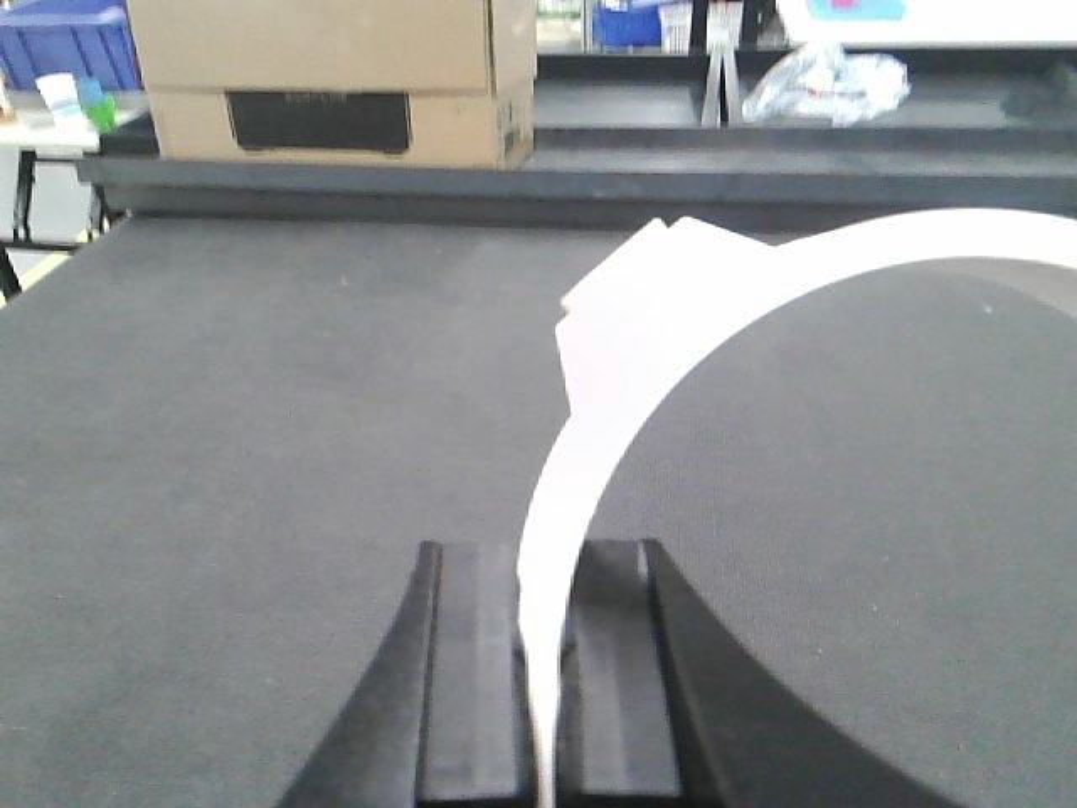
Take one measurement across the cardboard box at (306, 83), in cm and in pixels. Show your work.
Actual span ≈ 50.4 cm
Edge pixels: (145, 83), (532, 83)
Span in pixels = 532 - 145 = 387 px
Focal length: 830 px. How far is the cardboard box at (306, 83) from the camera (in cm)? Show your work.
Distance = focal length × actual span / span in pixels = 830 × 50.4 / 387 = 108.1 cm
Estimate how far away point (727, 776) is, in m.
0.065
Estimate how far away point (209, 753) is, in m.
0.472
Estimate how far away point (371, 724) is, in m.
0.078
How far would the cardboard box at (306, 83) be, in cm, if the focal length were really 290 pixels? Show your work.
Distance = focal length × actual span / span in pixels = 290 × 50.4 / 387 = 37.8 cm
